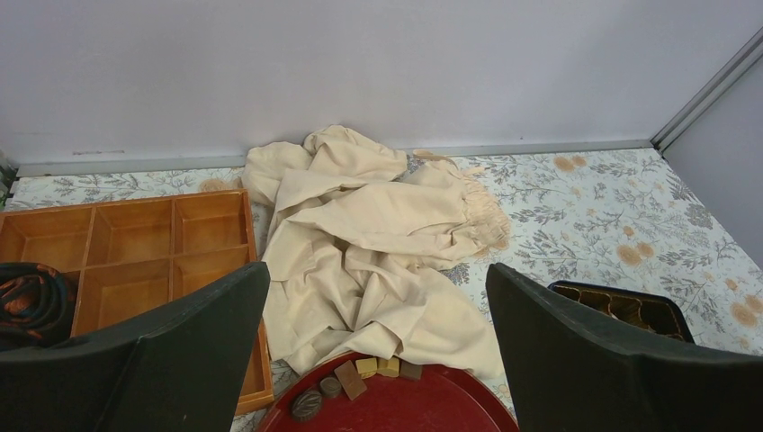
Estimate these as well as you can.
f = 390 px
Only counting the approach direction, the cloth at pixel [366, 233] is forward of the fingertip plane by 8 inches.
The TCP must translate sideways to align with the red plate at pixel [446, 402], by 3 inches to the right.
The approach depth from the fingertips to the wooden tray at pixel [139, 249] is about 8 inches.
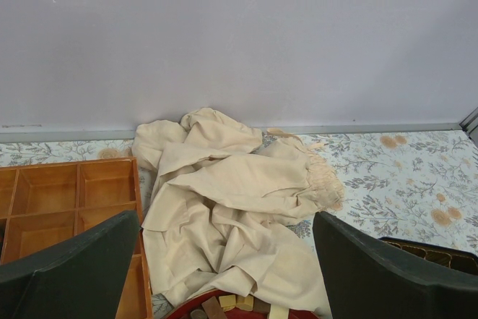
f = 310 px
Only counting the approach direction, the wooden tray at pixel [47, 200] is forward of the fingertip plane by 8 inches.
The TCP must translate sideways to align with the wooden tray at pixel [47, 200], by 11 inches to the left.
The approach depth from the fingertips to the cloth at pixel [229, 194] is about 8 inches.
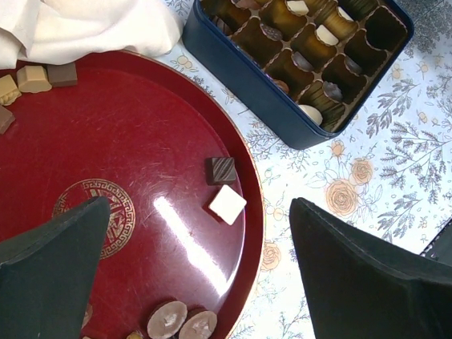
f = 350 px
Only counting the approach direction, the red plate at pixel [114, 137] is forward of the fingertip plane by 5 inches.
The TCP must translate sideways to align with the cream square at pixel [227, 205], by 1 inch to the right.
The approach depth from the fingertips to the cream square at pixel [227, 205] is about 3 inches.
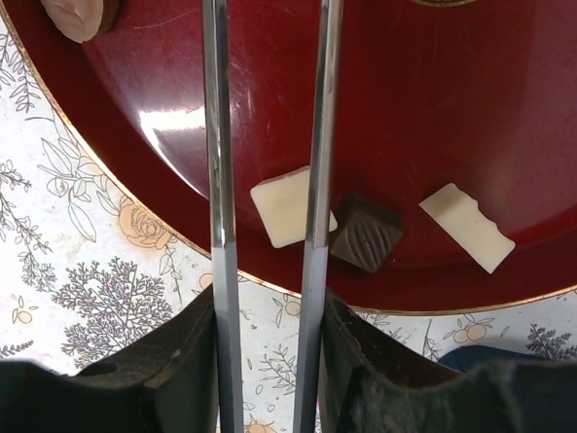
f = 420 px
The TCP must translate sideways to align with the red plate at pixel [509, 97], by 4 inches to the right.
